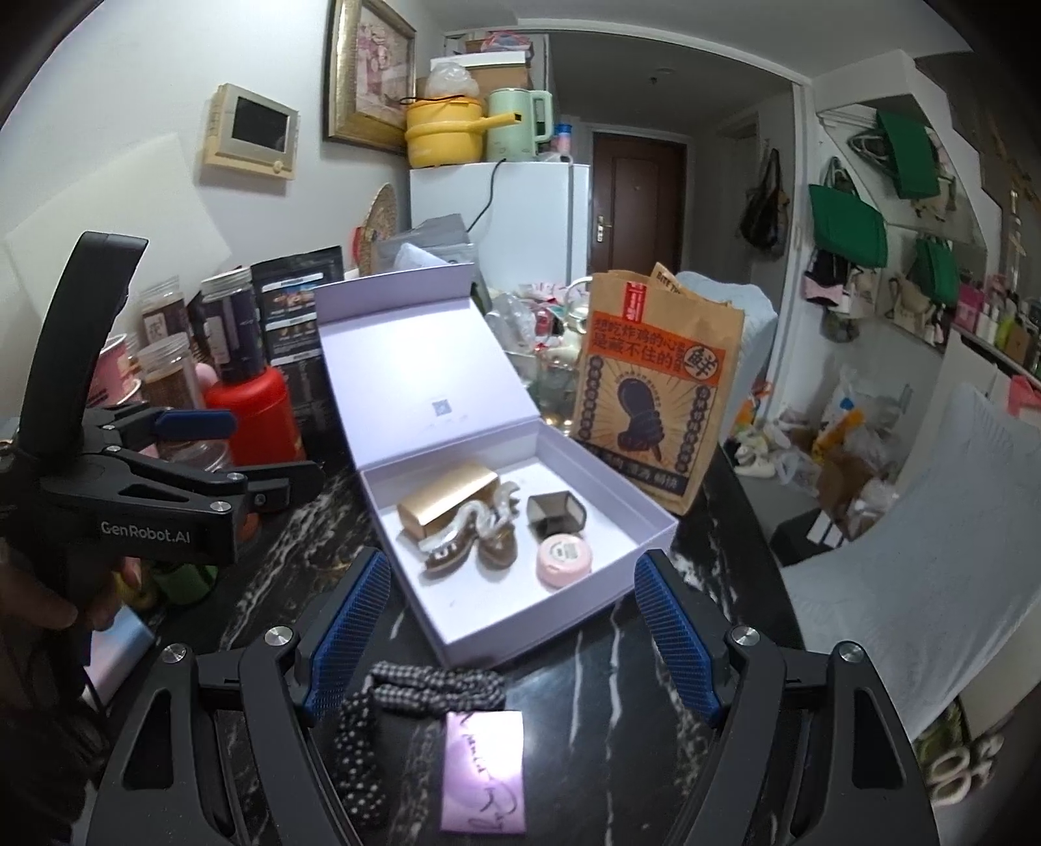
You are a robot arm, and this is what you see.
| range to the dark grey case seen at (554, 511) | 364 millimetres |
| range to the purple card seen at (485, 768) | 187 millimetres |
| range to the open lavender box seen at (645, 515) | 355 millimetres |
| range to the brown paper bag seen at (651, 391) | 376 millimetres |
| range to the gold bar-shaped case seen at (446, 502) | 371 millimetres |
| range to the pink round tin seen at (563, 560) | 329 millimetres |
